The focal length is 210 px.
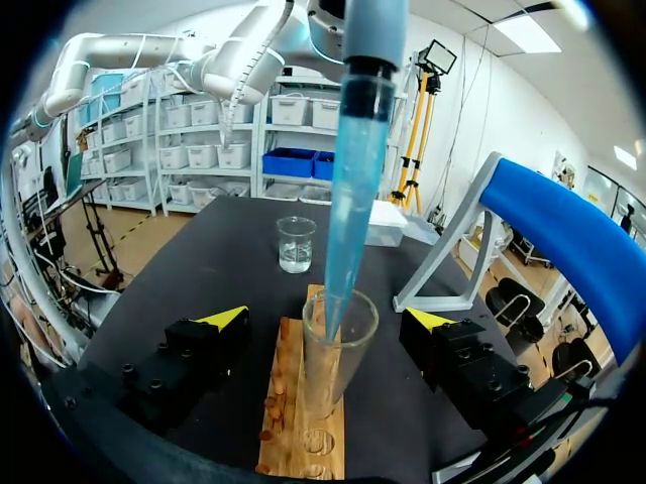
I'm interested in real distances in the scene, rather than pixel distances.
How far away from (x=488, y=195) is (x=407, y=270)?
246 mm

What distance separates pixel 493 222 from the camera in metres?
0.23

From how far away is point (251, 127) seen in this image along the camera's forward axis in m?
1.51

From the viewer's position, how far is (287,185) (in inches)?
83.10

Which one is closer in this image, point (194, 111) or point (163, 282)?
point (163, 282)

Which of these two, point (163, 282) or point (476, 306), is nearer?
point (163, 282)

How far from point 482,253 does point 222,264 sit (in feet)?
1.47

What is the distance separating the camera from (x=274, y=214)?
1.857 ft

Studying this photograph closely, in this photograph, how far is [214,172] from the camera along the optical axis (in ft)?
5.57

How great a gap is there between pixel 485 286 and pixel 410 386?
1.96 metres

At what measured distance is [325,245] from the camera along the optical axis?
0.46m

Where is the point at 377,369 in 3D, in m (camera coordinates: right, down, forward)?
(0.063, 0.169, 0.226)

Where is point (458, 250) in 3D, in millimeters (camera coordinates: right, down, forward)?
(1473, 167, 2064)

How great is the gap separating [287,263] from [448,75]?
8.701ft

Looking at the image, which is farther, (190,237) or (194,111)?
(194,111)

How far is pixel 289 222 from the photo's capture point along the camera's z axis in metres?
0.37

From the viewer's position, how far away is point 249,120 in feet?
5.30
